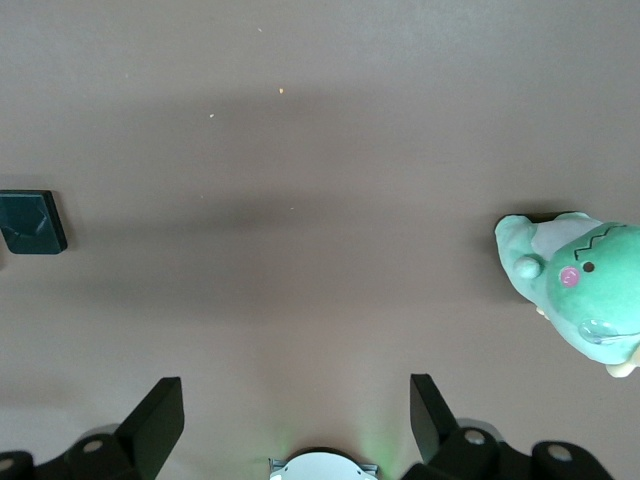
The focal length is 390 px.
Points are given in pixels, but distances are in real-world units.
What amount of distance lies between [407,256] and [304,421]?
1.096ft

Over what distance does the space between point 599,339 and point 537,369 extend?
0.859ft

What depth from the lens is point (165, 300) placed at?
53.9cm

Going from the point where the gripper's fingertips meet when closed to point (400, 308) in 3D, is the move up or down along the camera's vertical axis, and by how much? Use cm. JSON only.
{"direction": "down", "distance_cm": 2.9}

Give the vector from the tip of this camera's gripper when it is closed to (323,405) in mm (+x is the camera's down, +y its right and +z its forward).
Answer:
(197, 12, 440)

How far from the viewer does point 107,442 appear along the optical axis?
4.14 inches

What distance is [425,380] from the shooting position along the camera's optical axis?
138 millimetres

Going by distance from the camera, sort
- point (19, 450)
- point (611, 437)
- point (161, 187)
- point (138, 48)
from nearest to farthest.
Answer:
1. point (138, 48)
2. point (161, 187)
3. point (611, 437)
4. point (19, 450)

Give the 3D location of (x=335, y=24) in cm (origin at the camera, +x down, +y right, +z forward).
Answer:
(-21.5, 1.3, 38.1)

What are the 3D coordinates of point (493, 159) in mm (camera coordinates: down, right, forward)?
(-90, 188, 424)

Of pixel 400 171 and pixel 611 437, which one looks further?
pixel 611 437

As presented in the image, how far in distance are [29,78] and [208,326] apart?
36.6 cm

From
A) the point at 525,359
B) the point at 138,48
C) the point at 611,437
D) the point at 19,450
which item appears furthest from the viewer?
the point at 19,450

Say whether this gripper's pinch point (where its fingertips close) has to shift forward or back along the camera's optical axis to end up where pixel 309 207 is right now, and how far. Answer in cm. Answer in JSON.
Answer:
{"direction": "forward", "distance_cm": 30.1}

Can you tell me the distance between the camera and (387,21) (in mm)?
376

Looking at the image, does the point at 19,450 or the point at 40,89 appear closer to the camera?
the point at 40,89

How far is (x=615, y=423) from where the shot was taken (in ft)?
1.889

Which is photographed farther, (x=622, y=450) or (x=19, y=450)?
(x=19, y=450)

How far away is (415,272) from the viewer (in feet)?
1.612

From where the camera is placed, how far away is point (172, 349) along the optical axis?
57.7 centimetres

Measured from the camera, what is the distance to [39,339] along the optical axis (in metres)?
0.589

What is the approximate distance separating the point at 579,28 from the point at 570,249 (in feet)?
0.705

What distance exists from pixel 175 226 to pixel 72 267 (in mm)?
172

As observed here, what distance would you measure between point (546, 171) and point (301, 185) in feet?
0.901

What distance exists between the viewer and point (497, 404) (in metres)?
0.576

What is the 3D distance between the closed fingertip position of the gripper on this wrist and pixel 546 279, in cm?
29.8

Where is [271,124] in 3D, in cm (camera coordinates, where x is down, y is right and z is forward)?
(-12.9, -5.6, 42.7)
